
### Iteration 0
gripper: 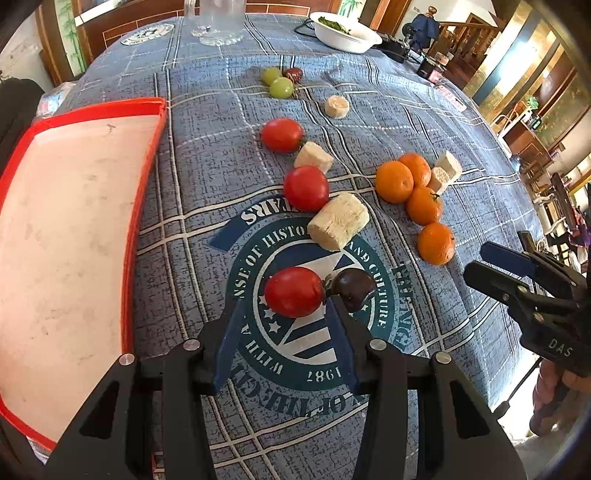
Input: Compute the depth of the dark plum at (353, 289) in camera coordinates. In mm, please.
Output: Maybe 129 mm.
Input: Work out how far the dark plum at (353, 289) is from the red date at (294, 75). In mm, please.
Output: roughly 248 mm

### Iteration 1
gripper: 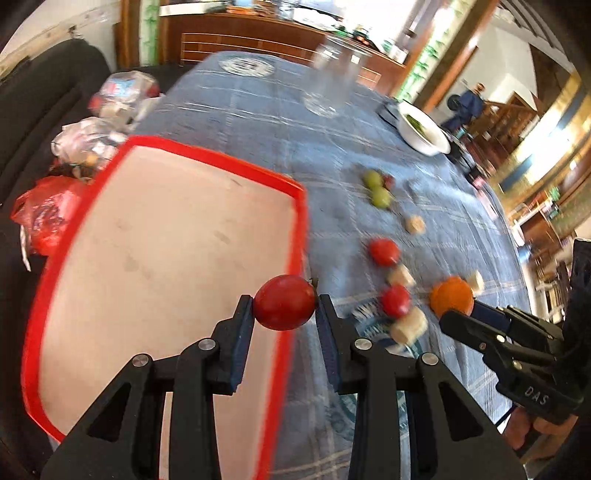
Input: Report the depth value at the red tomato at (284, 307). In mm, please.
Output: Depth: 107 mm.
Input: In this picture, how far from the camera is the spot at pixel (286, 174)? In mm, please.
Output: Its depth is about 269 mm.

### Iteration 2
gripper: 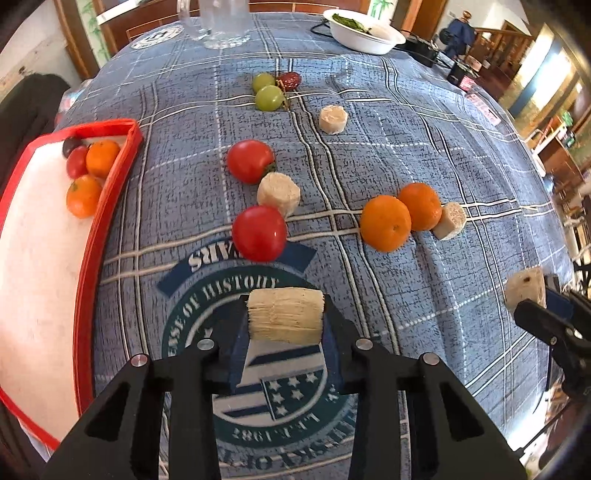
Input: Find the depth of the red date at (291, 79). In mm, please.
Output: Close to 194 mm.
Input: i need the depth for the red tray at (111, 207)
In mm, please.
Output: The depth is 132 mm.

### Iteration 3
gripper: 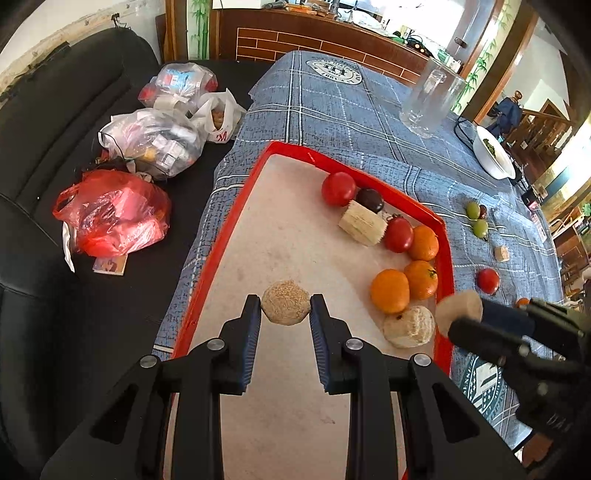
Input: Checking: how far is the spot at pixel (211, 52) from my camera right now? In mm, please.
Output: I'd estimate 814 mm.
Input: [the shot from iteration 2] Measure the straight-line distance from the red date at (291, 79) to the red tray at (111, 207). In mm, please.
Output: Straight line: 207 mm.
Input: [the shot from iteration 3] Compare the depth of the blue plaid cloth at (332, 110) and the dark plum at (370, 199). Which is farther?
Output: I'd go with the blue plaid cloth.
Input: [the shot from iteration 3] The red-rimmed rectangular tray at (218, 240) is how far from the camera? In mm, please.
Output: 137 mm.
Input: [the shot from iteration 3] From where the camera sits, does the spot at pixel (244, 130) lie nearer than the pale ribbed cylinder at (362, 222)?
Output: nope
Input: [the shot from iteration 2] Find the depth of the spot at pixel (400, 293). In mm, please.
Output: Estimated at 137 mm.
